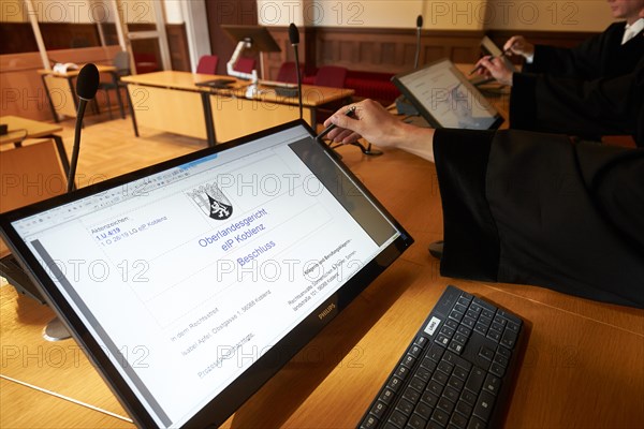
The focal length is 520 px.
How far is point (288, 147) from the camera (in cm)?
104.9
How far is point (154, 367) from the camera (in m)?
0.777
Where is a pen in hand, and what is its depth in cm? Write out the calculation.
Position in the image: (333, 126)
Endpoints: (316, 138), (354, 107)
Size in pixels = √((354 - 316)² + (138 - 107)²) = 49 px
Actual size ≈ 11.3 cm
Distance from the camera = focal length × actual size / size in pixels = 520 × 11.3 / 49 = 119.9 cm
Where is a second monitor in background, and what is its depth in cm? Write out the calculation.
Position in the image: (448, 98)
Endpoints: (398, 74), (499, 124)
Size in pixels = √((499 - 398)² + (124 - 74)²) = 113 px
Actual size ≈ 38.1 cm
Distance from the camera = focal length × actual size / size in pixels = 520 × 38.1 / 113 = 175.3 cm
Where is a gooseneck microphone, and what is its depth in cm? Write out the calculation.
Position in the image: (84, 97)
Endpoints: (68, 191), (90, 62)
Size in pixels = √((90 - 68)² + (191 - 62)²) = 131 px
Actual size ≈ 23.4 cm
Distance from the camera = focal length × actual size / size in pixels = 520 × 23.4 / 131 = 92.9 cm
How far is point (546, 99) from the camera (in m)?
1.793
